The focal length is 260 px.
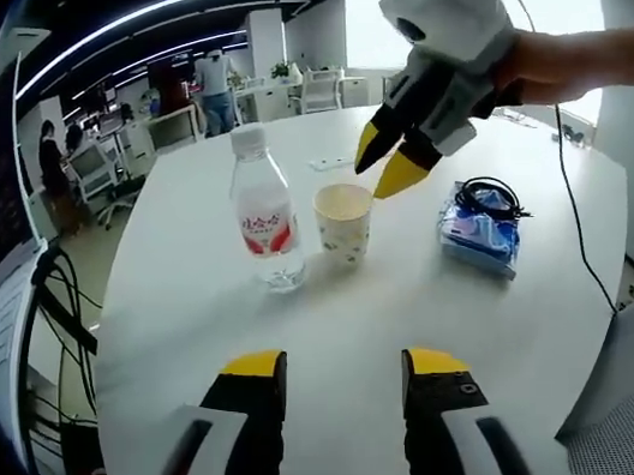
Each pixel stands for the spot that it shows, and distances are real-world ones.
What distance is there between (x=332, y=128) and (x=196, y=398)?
2.592 ft

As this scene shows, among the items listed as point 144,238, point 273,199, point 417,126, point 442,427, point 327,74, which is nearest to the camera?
point 442,427

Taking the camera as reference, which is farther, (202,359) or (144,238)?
(144,238)

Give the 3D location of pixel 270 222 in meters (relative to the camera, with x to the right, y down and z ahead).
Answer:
(-0.039, -0.013, 0.212)

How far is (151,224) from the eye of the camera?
1.411 ft

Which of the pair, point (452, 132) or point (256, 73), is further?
point (256, 73)

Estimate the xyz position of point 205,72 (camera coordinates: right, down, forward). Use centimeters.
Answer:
(-118.7, -167.0, 200.7)

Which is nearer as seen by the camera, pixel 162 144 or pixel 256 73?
pixel 162 144

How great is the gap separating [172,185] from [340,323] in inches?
22.23

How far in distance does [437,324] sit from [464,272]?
0.084 metres

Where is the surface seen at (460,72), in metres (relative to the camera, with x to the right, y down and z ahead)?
(0.092, -0.113, 0.123)

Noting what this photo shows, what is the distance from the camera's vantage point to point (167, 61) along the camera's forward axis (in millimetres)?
2110

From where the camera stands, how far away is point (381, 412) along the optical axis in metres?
0.162

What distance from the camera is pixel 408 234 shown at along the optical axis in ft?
1.072

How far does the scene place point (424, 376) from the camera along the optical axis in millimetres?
73

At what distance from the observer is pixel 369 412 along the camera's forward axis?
163mm

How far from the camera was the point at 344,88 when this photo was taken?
2959 mm

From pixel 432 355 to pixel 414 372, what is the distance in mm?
15

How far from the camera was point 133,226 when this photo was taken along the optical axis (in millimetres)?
438

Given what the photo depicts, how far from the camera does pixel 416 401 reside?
0.200 feet

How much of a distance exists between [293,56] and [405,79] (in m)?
6.494

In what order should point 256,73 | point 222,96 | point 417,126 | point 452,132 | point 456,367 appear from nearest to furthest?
point 456,367 < point 452,132 < point 417,126 < point 222,96 < point 256,73

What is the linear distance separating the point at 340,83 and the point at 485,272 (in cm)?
328.6
